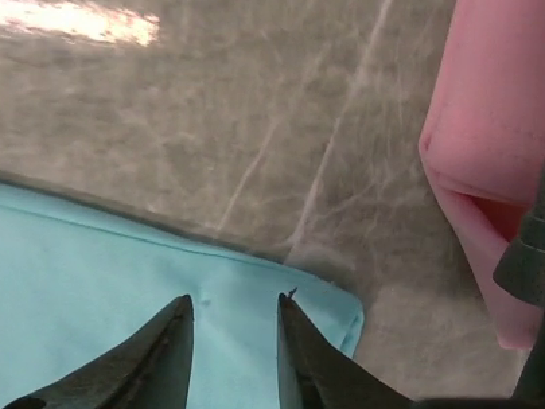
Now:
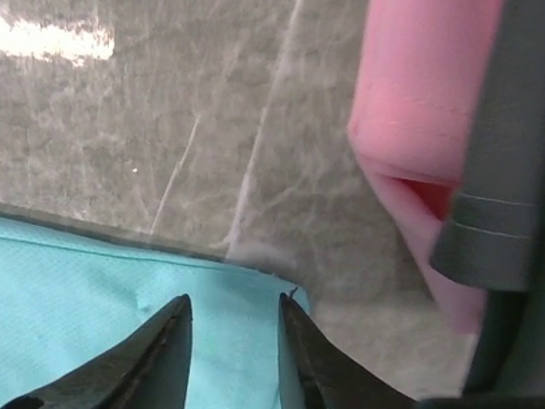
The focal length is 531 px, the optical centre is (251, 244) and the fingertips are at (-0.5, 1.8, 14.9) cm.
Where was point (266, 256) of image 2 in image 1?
[326, 258]
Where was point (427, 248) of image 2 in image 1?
[489, 263]
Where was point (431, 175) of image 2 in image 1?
[499, 194]
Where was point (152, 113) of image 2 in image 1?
[231, 116]
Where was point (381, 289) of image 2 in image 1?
[435, 298]
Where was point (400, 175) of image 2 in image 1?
[467, 192]
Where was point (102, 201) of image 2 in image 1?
[176, 195]
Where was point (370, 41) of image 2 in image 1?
[449, 58]
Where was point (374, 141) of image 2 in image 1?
[444, 157]
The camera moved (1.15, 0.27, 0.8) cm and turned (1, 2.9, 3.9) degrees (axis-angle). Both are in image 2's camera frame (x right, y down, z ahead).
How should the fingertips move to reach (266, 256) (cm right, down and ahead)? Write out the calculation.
In image 1: (326, 258)
Lens distortion: small
With the camera's turn undone = (326, 258) rotated by (-1, -2.9, -3.9) degrees = (300, 263)
Disparity in x = 300 − 266 = 34 px
Pixels from centre = 300 − 251 = 49 px
Depth = (focal length × move right − pixels from centre × move ahead) ÷ disparity = (531 × 1.15 − 49 × 0.8) ÷ 34 = (610.65 − 39.2) ÷ 34 = 571.45 ÷ 34 = 16.8 cm
Right of the camera = (x − centre x) × depth ÷ focal length = (266 − 251) × 16.8 ÷ 531 = 0.5 cm
Down from the camera = (y − centre y) × depth ÷ focal length = (256 − 244) × 16.8 ÷ 531 = 0.4 cm
From the fingertips = (right, down, depth) − fingertips = (0.5, 0.4, 16.8) − (-0.5, 1.8, 14.9) = (1.0, -1.4, 1.9) cm
Would the fingertips close on that exact spot? no
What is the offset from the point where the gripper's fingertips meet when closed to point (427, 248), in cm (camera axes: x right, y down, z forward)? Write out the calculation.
In image 1: (489, 263)
Lens distortion: small
With the camera's turn undone = (489, 263) rotated by (-1, -2.9, -3.9) degrees = (459, 257)
Disparity in x = 459 − 427 = 32 px
Pixels from centre = 459 − 251 = 208 px
Depth = (focal length × move right − pixels from centre × move ahead) ÷ disparity = (531 × 1.15 − 208 × 0.8) ÷ 32 = (610.65 − 166.4) ÷ 32 = 444.25 ÷ 32 = 13.9 cm
Right of the camera = (x − centre x) × depth ÷ focal length = (427 − 251) × 13.9 ÷ 531 = 4.6 cm
Down from the camera = (y − centre y) × depth ÷ focal length = (248 − 244) × 13.9 ÷ 531 = 0.1 cm
From the fingertips = (right, down, depth) − fingertips = (4.6, 0.1, 13.9) − (-0.5, 1.8, 14.9) = (5.1, -1.7, -1.0) cm
Would the fingertips close on that exact spot? no
